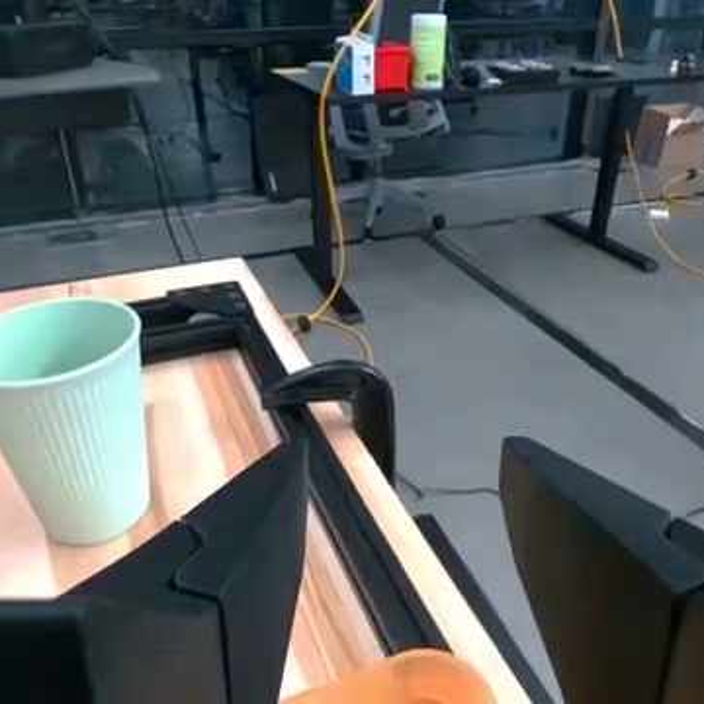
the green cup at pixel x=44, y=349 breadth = 6.9 centimetres
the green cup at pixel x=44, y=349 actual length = 11.9 centimetres
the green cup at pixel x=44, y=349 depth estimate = 31.7 centimetres
